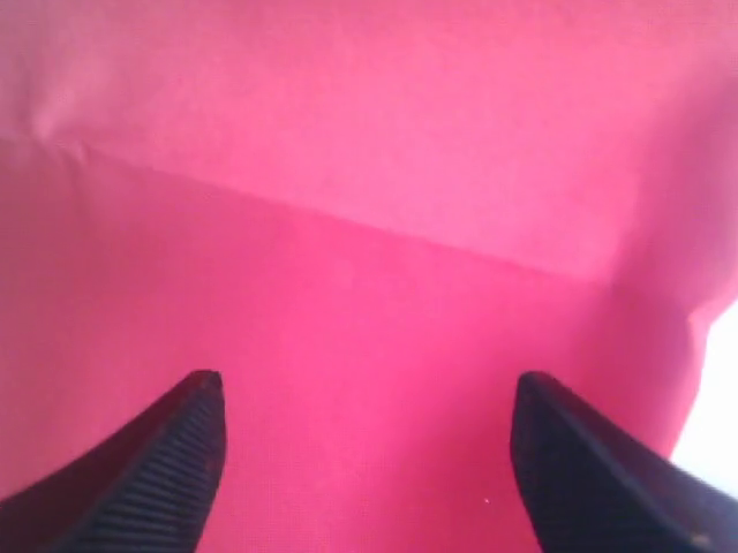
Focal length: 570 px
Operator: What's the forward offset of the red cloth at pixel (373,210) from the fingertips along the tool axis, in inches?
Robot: That'd be 3 in.
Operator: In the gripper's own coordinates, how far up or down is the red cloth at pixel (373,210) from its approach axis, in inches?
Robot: Move the gripper 1 in up.
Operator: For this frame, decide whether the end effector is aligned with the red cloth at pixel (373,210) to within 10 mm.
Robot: no
